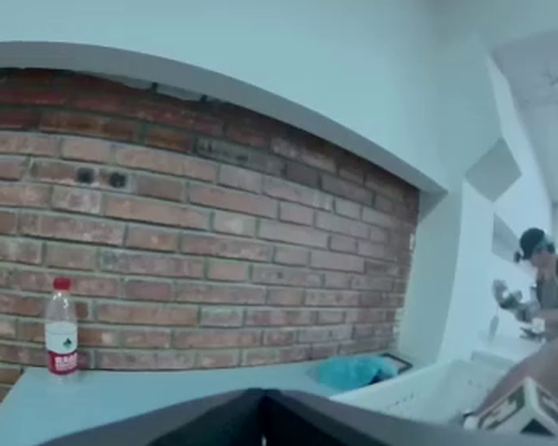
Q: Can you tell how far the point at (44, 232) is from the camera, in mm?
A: Approximately 385mm.
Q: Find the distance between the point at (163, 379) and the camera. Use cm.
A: Close to 45.2cm.
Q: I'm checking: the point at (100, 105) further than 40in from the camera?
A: no
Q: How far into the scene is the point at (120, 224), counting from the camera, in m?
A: I'd say 0.470m.
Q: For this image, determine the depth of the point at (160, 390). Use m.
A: The camera is 0.409m from the point at (160, 390).
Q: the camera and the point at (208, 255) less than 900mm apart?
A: yes
